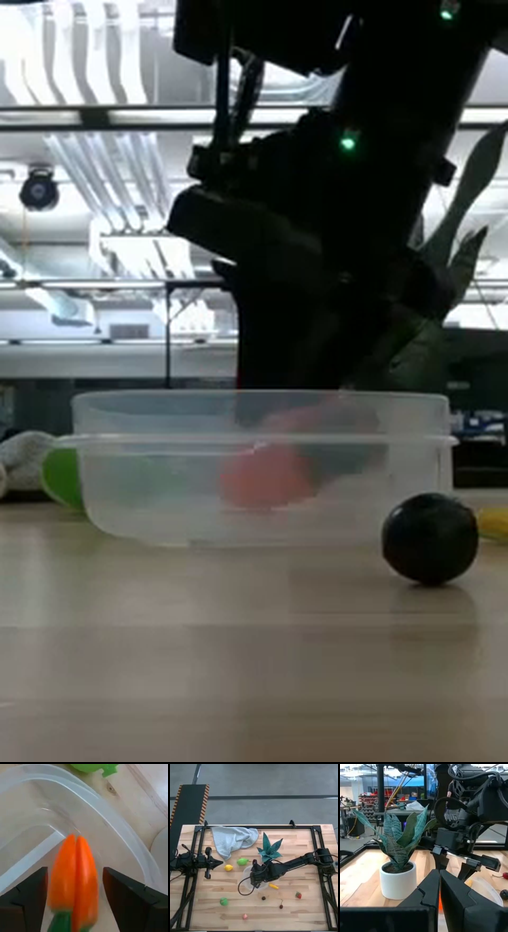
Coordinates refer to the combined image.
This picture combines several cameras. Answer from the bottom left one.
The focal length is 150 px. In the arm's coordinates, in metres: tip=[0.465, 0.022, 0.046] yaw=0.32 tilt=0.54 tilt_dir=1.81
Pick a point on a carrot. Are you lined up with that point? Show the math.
Carrot: pixel (73, 880)
Going straight down, the gripper lands at: (79, 873)
Offset right in the picture ≈ -0.005 m
Offset up in the picture ≈ -0.005 m
Picture right, in the arm's axes = (cos(yaw), sin(yaw)) = (cos(0.32), sin(0.32)) = (0.949, 0.315)
Picture up, in the arm's axes = (-sin(yaw), cos(yaw)) = (-0.315, 0.949)
Move = offset right × picture right + offset up × picture up = -0.005 × (0.949, 0.315) + (-0.005) × (-0.315, 0.949) = (-0.003, -0.006) m
Goal = tip + move = (0.465, 0.022) + (-0.003, -0.006) = (0.462, 0.016) m
Length of the move = √((-0.003)² + (-0.006)²) = 0.007 m
Lined up (within 0.02 m)? 0.007 < 0.02, so yes
